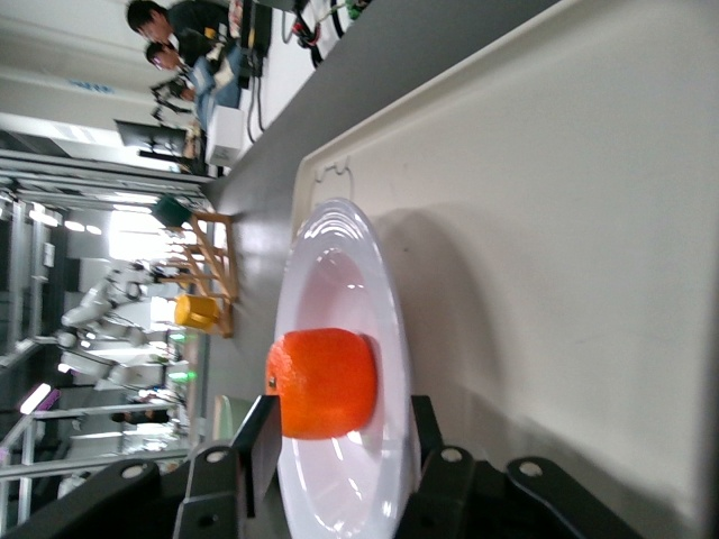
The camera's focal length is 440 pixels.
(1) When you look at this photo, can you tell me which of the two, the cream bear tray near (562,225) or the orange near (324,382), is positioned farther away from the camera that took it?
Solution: the orange
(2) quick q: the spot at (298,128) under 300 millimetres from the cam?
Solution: no
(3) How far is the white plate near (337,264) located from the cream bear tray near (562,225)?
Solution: 156 millimetres
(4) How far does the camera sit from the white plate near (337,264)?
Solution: 277 millimetres
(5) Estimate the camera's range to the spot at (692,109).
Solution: 109 millimetres
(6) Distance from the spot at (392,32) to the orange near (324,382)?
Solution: 227 millimetres
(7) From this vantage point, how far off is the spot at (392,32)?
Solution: 285 millimetres
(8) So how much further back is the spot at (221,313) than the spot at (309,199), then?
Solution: 508 millimetres
